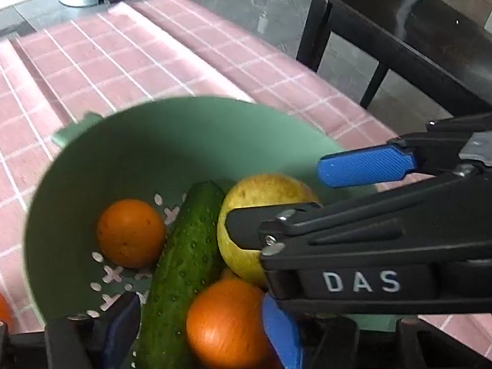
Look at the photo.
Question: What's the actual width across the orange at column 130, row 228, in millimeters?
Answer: I'd say 43 mm.

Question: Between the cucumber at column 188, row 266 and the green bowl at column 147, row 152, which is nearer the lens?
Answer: I'd say the cucumber.

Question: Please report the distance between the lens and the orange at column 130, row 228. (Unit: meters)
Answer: Around 0.24 m.

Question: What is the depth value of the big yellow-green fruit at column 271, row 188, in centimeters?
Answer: I'd say 21 cm.

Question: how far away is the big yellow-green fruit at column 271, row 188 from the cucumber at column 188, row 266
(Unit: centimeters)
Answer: Just about 6 cm.

